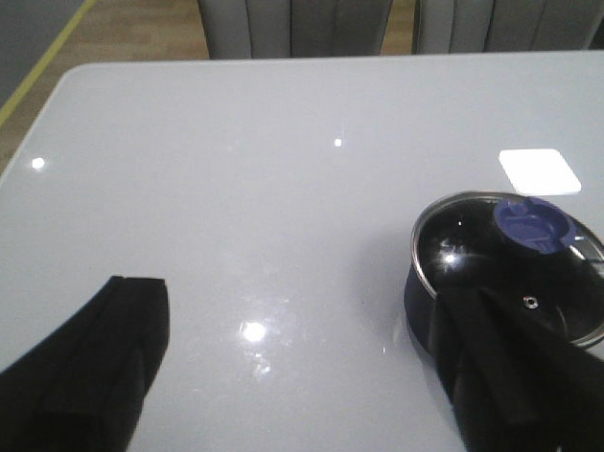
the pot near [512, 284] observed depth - 37.8 cm
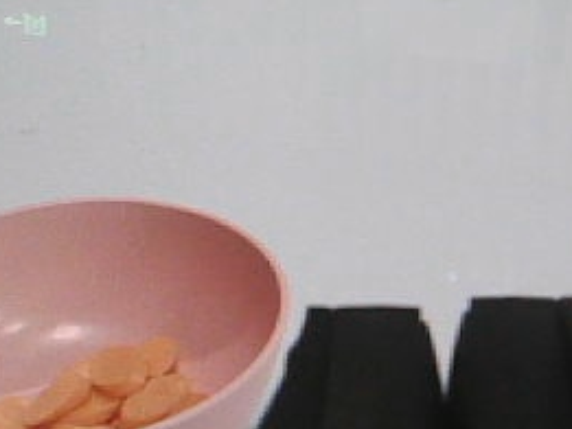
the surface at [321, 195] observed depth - 53.8 cm
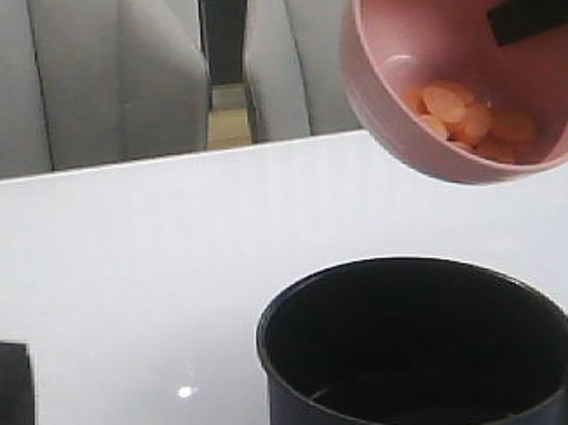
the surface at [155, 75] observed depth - 132.0 cm
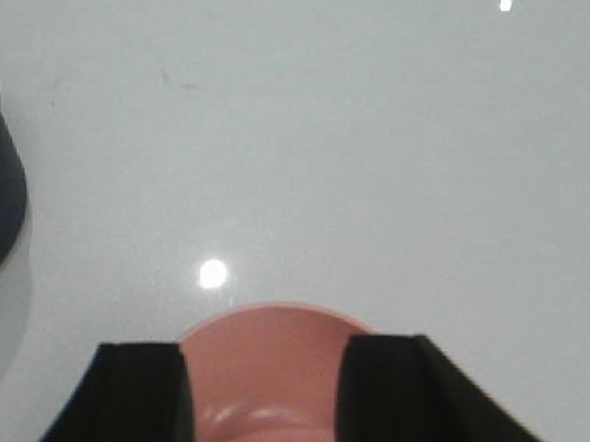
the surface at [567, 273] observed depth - 43.5 cm
